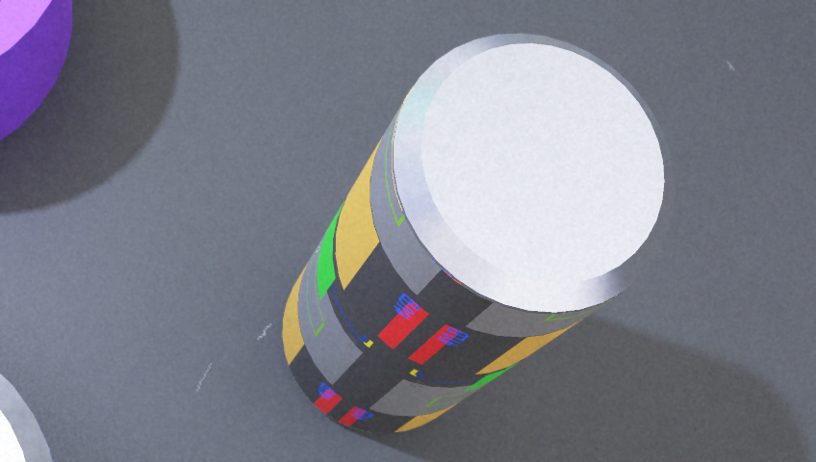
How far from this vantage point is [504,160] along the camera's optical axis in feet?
0.730

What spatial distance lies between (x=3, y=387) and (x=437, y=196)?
0.077 meters

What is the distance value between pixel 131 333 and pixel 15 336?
0.029 meters

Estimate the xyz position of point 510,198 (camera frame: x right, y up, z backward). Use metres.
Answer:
(0.018, 0.006, -0.220)

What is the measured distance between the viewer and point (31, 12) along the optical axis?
0.301 metres

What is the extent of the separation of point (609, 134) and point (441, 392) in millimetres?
82

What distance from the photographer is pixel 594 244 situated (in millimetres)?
221

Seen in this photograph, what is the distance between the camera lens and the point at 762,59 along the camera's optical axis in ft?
1.338

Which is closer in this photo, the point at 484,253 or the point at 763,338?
the point at 484,253

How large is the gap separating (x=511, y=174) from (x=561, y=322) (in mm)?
29

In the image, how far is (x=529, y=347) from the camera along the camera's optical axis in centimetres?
25.0

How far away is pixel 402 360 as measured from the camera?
0.874ft

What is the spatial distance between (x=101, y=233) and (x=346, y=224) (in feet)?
0.343

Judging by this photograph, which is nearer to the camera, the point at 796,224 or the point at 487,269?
the point at 487,269

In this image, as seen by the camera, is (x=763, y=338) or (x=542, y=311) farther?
(x=763, y=338)

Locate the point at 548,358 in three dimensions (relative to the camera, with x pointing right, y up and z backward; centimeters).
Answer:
(3.9, -3.6, -35.8)

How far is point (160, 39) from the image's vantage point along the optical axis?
35.9 cm

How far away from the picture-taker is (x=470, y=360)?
0.255 meters

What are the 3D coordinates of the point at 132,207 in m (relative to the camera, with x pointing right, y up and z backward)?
(-0.074, 0.006, -0.342)

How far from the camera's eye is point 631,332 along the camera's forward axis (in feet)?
1.203

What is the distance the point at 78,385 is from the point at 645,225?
0.540ft
